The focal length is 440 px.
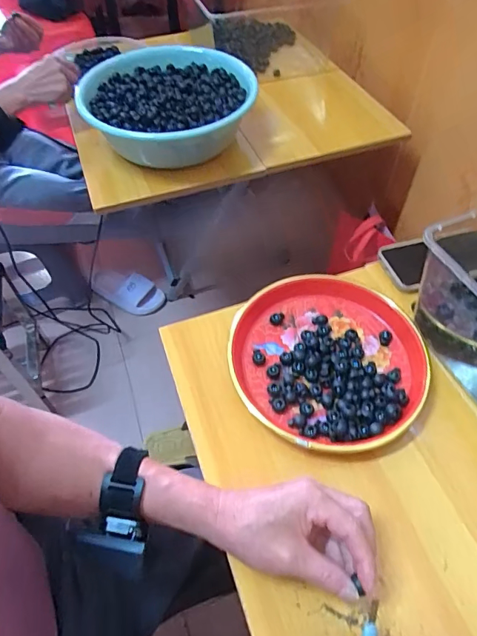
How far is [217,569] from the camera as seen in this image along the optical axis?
21.44 inches

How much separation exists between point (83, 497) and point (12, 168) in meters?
0.679

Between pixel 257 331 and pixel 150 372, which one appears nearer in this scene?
pixel 257 331

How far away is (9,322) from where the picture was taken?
999mm

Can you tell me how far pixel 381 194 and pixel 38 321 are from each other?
82.6 centimetres

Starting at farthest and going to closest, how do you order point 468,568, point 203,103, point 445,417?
point 203,103
point 445,417
point 468,568

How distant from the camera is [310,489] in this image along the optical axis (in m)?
0.367

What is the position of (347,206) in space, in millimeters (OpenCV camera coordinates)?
(243, -250, 967)

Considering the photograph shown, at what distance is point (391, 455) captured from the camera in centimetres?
45.7

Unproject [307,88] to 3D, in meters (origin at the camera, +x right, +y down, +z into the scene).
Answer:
(0.136, -0.458, 0.851)

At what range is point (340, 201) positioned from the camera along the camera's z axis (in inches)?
38.20

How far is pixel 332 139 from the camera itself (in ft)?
2.746

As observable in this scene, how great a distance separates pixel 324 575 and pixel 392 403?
0.179 meters

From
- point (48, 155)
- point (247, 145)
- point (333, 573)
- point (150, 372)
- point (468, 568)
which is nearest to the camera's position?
point (333, 573)

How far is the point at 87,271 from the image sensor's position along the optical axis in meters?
1.087

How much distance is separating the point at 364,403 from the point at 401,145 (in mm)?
562

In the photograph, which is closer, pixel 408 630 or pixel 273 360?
pixel 408 630

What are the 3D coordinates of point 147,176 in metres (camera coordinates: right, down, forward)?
(-0.147, -0.230, 0.697)

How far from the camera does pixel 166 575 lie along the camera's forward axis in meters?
0.512

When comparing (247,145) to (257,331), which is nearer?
(257,331)

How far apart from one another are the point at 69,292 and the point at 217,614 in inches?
29.17

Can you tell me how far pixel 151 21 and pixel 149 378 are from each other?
4.811ft

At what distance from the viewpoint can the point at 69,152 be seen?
91.1 cm
